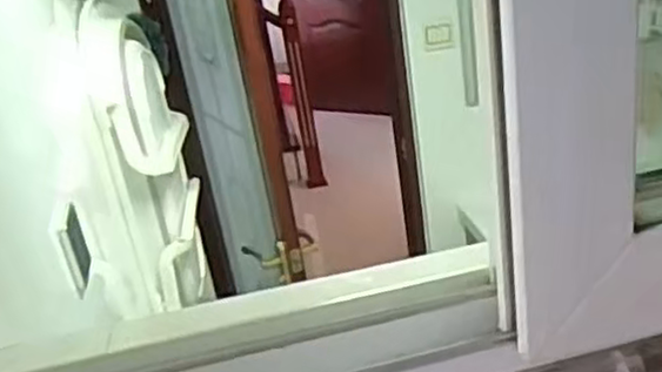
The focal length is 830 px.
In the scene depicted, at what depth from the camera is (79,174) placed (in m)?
1.68

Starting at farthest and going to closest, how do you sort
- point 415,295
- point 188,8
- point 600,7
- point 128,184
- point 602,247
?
point 188,8 > point 128,184 > point 415,295 > point 602,247 > point 600,7

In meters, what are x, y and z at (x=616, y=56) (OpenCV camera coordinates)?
(0.115, -0.052, 0.325)

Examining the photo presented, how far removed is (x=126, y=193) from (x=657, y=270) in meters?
1.40

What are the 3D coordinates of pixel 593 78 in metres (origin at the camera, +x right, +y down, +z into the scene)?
(0.105, -0.043, 0.326)

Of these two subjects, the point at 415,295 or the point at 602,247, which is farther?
the point at 415,295

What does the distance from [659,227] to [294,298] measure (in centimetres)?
23.3

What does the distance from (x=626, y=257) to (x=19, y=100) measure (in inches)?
56.94

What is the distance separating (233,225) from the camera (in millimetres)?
2355

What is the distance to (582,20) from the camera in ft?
1.04

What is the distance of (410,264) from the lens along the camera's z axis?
1.791 feet

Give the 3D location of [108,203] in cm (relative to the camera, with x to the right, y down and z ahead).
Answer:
(-41.7, 3.9, 167.8)

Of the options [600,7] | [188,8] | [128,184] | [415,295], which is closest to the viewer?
[600,7]

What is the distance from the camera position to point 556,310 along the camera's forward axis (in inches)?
14.19

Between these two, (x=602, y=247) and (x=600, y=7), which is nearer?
(x=600, y=7)

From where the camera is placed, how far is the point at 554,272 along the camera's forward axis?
0.35 meters

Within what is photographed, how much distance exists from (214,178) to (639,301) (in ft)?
6.70

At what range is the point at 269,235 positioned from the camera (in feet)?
6.71

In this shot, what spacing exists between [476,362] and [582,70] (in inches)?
5.84

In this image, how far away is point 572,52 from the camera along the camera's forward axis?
320 millimetres

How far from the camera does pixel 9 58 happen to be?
158.8 centimetres

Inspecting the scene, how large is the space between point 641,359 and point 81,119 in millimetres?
1412

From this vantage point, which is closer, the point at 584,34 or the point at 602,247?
the point at 584,34
